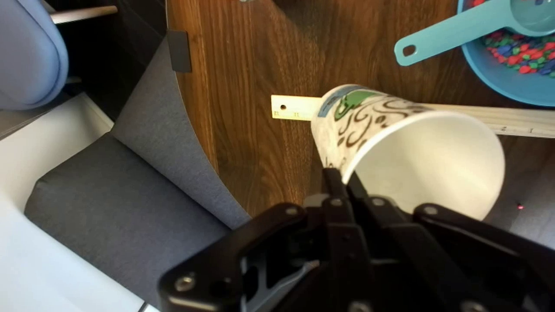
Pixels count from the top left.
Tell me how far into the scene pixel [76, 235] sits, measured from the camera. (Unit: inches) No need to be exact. 55 in
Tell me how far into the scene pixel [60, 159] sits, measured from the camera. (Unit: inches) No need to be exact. 64 in
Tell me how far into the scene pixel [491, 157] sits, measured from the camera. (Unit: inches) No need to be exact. 7 in
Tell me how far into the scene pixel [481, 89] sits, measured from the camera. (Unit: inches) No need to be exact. 13 in
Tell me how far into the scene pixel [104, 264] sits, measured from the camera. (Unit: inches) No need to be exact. 56 in
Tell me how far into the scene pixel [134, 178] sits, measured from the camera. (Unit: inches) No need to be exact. 54 in
